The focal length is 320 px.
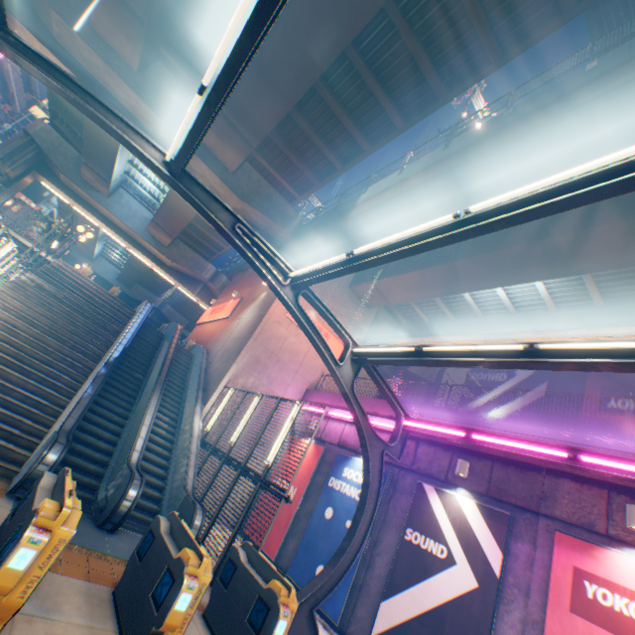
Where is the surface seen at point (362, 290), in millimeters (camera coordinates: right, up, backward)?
(2762, 1669, -19422)

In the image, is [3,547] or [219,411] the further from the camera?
[219,411]

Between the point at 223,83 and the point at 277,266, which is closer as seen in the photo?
the point at 223,83

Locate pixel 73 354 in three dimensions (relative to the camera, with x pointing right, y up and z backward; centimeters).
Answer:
(-864, -132, -1126)

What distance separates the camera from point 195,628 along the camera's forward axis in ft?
18.7

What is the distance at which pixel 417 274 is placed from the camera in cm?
1614

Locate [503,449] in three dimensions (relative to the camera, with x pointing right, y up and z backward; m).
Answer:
(4.60, -3.27, -7.84)

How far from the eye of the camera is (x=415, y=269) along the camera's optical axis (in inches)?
635

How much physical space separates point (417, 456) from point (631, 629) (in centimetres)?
541

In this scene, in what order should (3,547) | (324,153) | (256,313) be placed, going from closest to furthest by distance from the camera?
1. (3,547)
2. (324,153)
3. (256,313)

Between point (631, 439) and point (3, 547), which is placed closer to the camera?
point (3, 547)

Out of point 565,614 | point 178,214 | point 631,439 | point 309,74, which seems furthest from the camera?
point 178,214

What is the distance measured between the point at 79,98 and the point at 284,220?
41.1ft

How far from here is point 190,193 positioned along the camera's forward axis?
6805 millimetres

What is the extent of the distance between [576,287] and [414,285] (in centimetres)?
705

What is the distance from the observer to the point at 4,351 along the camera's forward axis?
31.0 feet

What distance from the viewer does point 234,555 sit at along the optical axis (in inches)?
263

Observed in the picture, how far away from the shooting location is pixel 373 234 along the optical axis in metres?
17.8

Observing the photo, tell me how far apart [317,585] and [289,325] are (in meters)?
11.2

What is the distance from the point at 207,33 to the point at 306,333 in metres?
13.3

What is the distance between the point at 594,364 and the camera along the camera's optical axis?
196 inches

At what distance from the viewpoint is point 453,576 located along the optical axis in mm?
7703

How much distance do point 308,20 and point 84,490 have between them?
48.8ft
